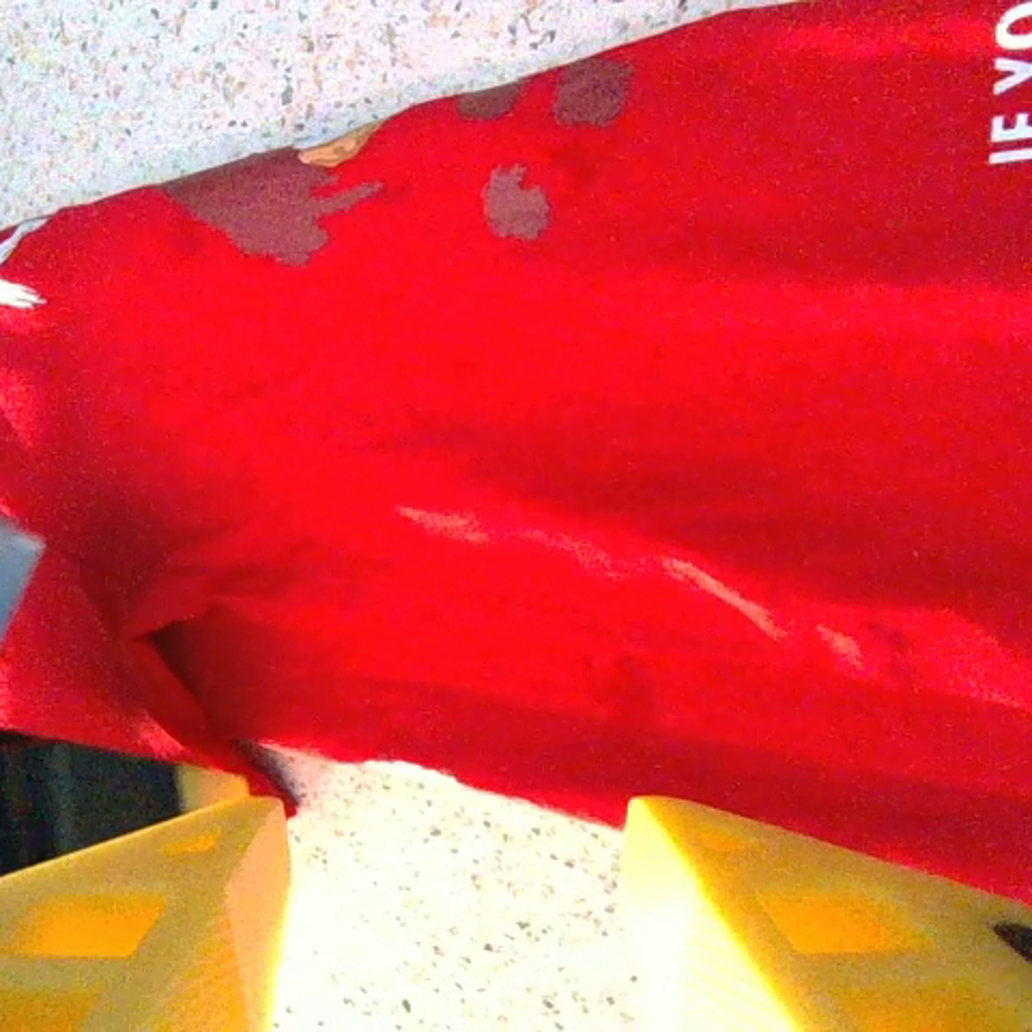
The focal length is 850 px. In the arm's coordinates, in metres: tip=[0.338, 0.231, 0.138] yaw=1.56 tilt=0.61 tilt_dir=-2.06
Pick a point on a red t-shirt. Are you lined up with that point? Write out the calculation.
Red t-shirt: at (611, 431)
Where the gripper would land, going straight down: (724, 591)
Offset right in the image: about -0.026 m
Offset up in the image: about 0.036 m
Image right, in the arm's axes = (cos(yaw), sin(yaw)) = (cos(1.56), sin(1.56)) = (0.011, 1.000)
Image up, in the arm's axes = (-sin(yaw), cos(yaw)) = (-1.000, 0.011)
Move = offset right * image right + offset up * image up = -0.026 * (0.011, 1.000) + 0.036 * (-1.000, 0.011) = (-0.036, -0.026) m
Target = tip + move = (0.338, 0.231) + (-0.036, -0.026) = (0.302, 0.205) m
Distance to move = sqrt((-0.036)^2 + (-0.026)^2) = 0.044 m
Lined up (within 0.02 m)? 0.044 >= 0.02, so no
